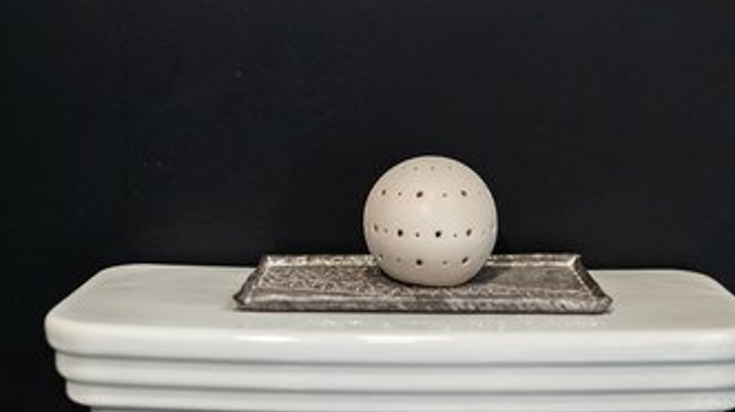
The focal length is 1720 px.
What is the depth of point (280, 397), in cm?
110.6
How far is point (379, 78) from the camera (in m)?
1.29
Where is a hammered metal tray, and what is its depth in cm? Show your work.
Pixel: (395, 295)
Opposite edges: (244, 286), (607, 295)
Size in pixels = √((607 - 244)² + (295 - 286)²) = 363 px
Actual size ≈ 24.6 cm
Distance = focal length · actual size / size in pixels = 1720 · 24.6 / 363 = 116.6 cm
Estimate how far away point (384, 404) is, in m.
1.11
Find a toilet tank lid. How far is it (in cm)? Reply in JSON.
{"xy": [399, 337], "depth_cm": 108.8}
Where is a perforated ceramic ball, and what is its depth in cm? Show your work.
Pixel: (430, 222)
Opposite edges: (366, 200), (494, 244)
Size in pixels = √((494 - 366)² + (244 - 200)²) = 135 px
Actual size ≈ 9.0 cm
Distance = focal length · actual size / size in pixels = 1720 · 9.0 / 135 = 114.7 cm
